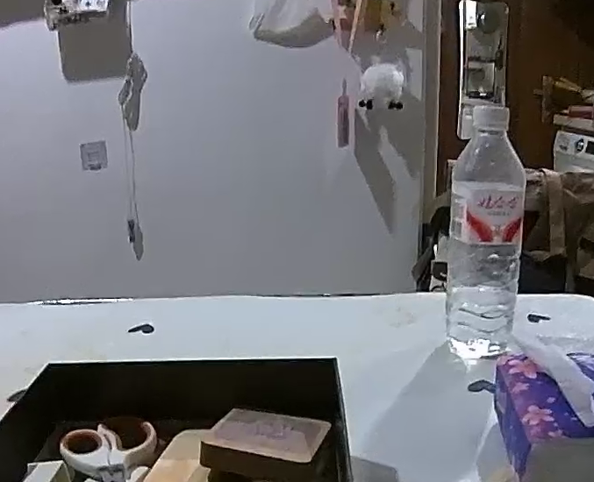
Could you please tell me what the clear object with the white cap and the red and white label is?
It is a plastic water bottle.
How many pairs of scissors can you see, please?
One pair
What's the camera's distance to the purple tissue pack at x=575, y=433?
0.33 m.
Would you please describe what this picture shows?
A white table holds a dark open box with several items inside, a clear plastic bottle and a purple floral tissue pack, with a pale wall and some hanging items behind it.
